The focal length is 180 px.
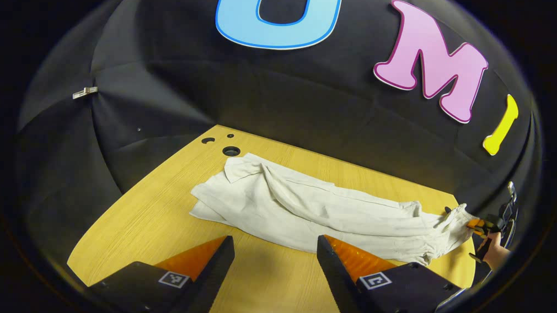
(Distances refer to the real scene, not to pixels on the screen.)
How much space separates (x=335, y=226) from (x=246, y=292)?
0.221 meters

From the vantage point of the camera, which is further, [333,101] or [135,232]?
[333,101]

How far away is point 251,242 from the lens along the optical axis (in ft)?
0.889

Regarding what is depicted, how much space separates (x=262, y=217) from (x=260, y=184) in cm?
8.7

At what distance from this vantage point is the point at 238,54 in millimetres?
361

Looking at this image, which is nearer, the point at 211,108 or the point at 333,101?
the point at 333,101

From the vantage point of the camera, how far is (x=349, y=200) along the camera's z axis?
387mm

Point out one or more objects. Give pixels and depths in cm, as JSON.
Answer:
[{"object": "cuffs", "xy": [225, 190], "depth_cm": 36.6}, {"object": "tabletop", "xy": [145, 217], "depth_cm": 26.1}]

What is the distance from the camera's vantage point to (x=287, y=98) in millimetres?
432

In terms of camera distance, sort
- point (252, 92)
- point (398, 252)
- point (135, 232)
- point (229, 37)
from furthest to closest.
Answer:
1. point (252, 92)
2. point (229, 37)
3. point (398, 252)
4. point (135, 232)

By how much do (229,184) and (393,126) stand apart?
0.441m

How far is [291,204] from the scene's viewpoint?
1.140 feet

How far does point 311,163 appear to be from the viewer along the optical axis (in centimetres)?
51.1

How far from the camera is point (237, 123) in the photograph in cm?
56.5

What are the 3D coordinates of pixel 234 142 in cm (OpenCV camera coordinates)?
(-14.0, -5.1, 54.9)

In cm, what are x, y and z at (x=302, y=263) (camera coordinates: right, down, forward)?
(4.1, 20.5, 24.6)

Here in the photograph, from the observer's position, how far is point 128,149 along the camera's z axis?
1.643 ft

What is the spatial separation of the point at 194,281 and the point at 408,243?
1.438ft
